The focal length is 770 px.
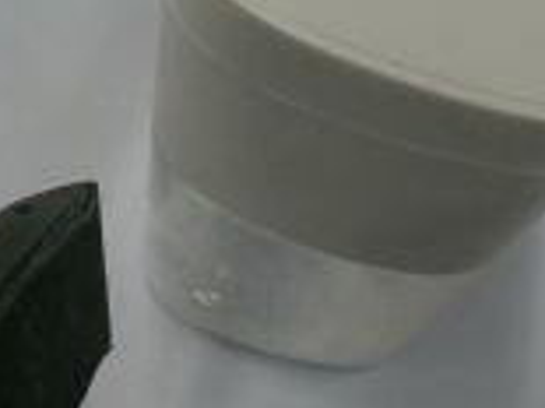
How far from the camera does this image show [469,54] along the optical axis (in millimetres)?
93

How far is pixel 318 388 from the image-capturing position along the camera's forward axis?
0.186 meters

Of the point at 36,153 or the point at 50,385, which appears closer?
the point at 50,385

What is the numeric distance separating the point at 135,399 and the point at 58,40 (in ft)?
0.346

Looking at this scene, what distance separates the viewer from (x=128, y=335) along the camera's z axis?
0.606 feet

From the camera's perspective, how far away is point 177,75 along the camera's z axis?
108mm

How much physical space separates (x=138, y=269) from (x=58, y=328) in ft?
0.349

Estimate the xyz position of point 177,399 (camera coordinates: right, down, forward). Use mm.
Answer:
(-22, 46, 179)

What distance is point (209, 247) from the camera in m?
0.143

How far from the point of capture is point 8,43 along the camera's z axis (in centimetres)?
21.8

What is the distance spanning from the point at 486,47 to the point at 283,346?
9.7 cm

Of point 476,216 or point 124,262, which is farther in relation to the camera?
point 124,262

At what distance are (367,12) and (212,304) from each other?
91mm

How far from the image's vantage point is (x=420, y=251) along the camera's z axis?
0.116 m

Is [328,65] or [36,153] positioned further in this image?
[36,153]

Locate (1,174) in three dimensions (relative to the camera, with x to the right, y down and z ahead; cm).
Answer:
(-6.9, -0.8, 19.9)

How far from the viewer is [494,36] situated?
95mm

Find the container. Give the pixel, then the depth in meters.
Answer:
(392, 128), 0.095 meters
